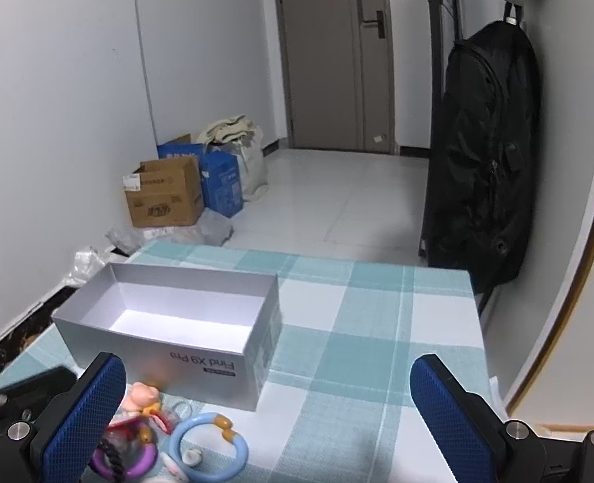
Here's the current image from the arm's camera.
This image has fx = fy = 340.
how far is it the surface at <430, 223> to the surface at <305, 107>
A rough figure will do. 218 centimetres
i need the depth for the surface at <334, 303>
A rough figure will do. 35 centimetres
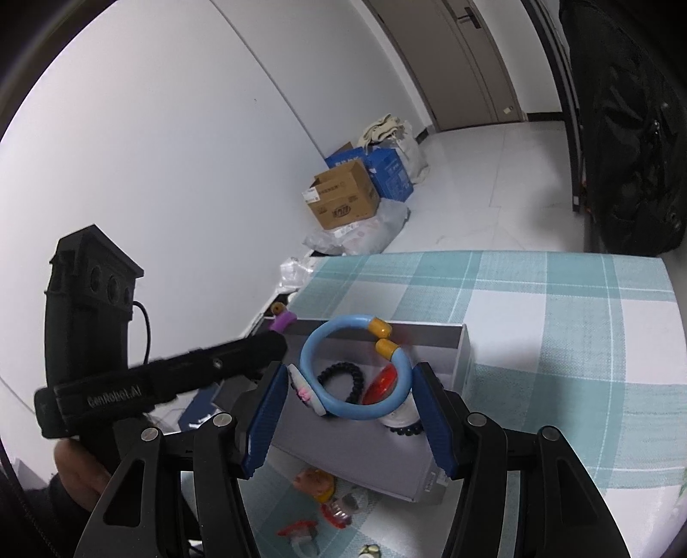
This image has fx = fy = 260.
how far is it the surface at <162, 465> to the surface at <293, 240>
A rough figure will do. 117 centimetres
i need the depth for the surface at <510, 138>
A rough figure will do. 134 centimetres
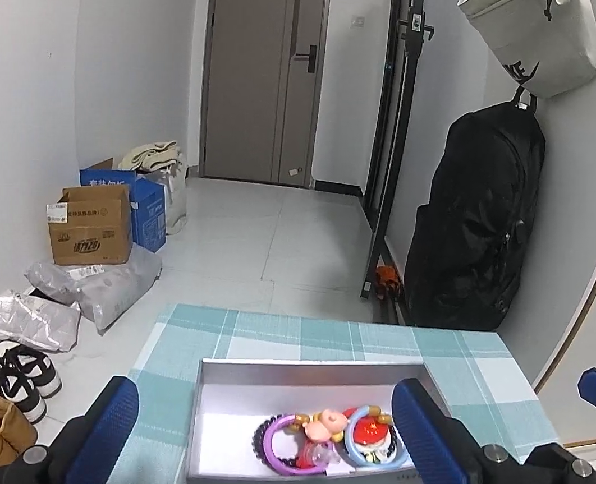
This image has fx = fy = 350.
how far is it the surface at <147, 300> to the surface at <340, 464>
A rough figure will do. 101 centimetres
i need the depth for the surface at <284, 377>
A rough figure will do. 25 centimetres
